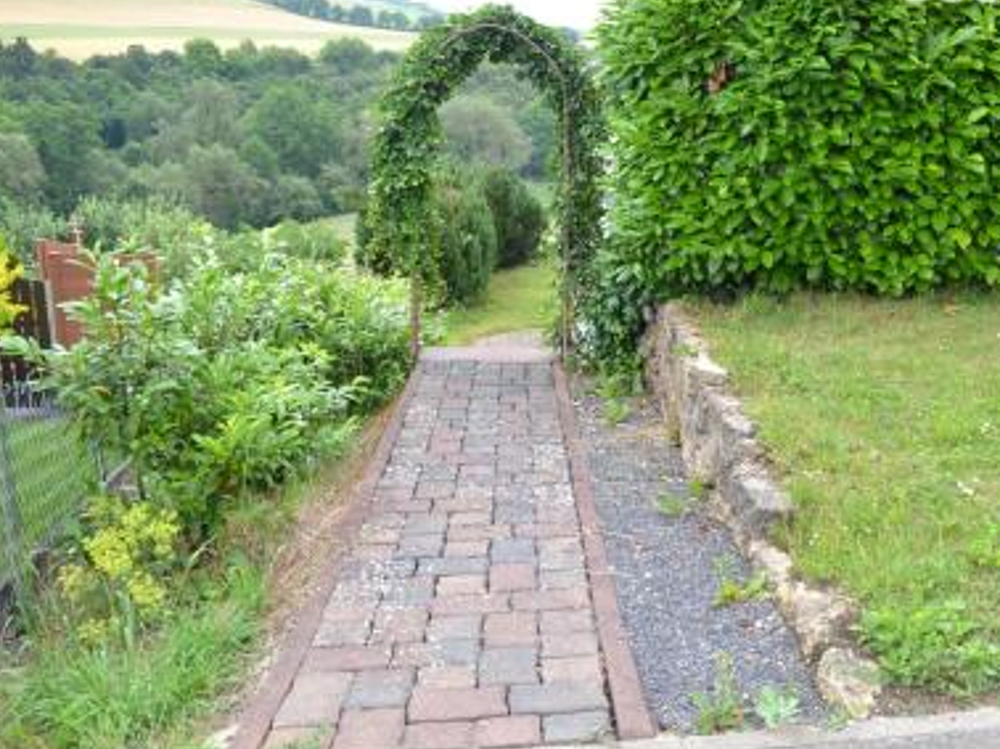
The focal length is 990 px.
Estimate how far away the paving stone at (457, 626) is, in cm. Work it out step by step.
Endpoints: (426, 629), (481, 626)
Actual span ≈ 19.5 cm
Apparent span = √((481 − 426)² + (629 − 626)²) = 55 px
Distance from the camera = focal length × actual span / apparent span = 990 × 19.5 / 55 = 351.0 cm
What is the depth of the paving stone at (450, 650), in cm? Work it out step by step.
Endpoints: (427, 652), (480, 652)
Actual span ≈ 18.1 cm
Apparent span = 480 − 427 = 53 px
Distance from the camera = focal length × actual span / apparent span = 990 × 18.1 / 53 = 338.1 cm
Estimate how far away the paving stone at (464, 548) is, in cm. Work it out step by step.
Endpoints: (443, 549), (487, 548)
Actual span ≈ 18.9 cm
Apparent span = √((487 − 443)² + (549 − 548)²) = 44 px
Distance from the camera = focal length × actual span / apparent span = 990 × 18.9 / 44 = 425.2 cm
